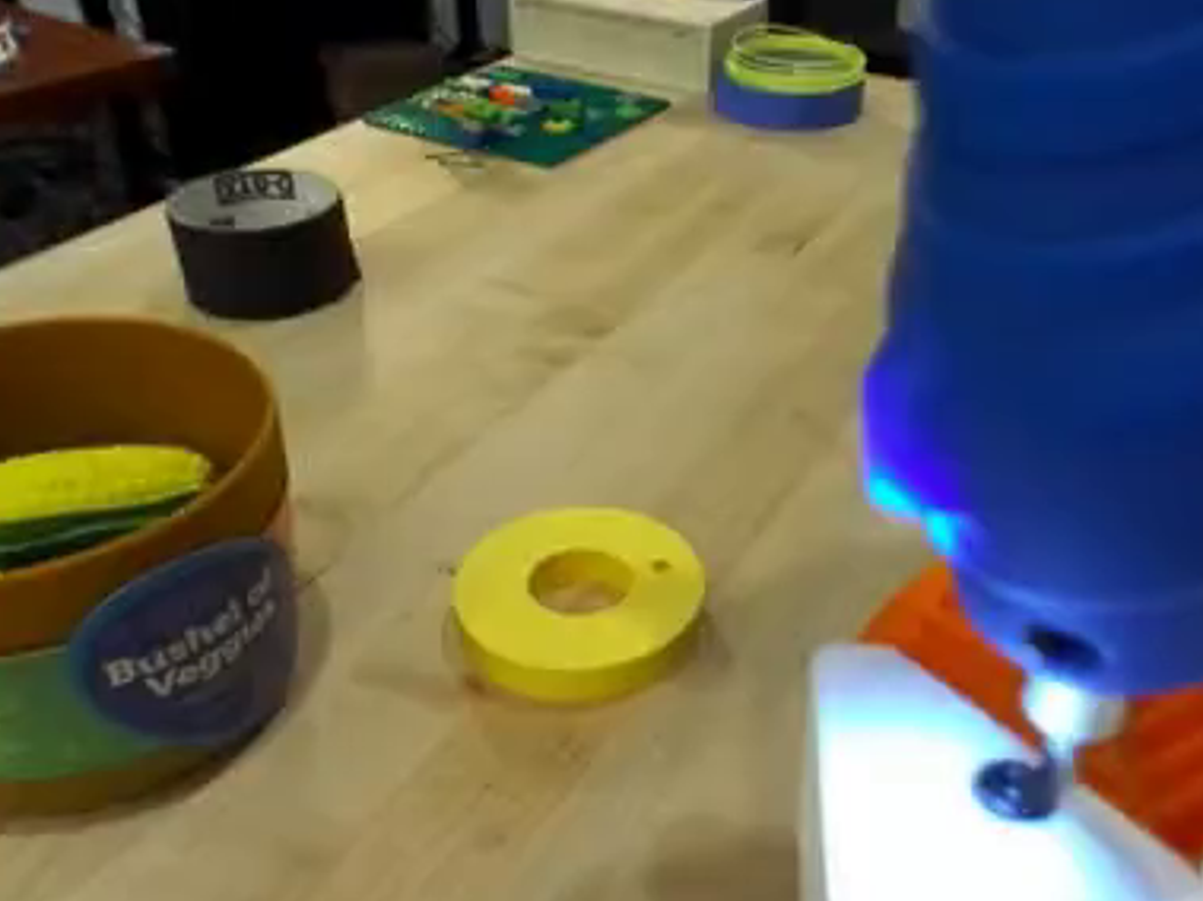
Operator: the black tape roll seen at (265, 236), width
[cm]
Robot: approximately 8.4 cm
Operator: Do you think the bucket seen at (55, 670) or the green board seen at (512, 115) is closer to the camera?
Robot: the bucket
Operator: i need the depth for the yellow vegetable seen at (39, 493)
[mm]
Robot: approximately 345 mm
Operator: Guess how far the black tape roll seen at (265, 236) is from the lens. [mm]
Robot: approximately 562 mm
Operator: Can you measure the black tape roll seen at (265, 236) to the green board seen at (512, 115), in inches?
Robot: approximately 12.3 in
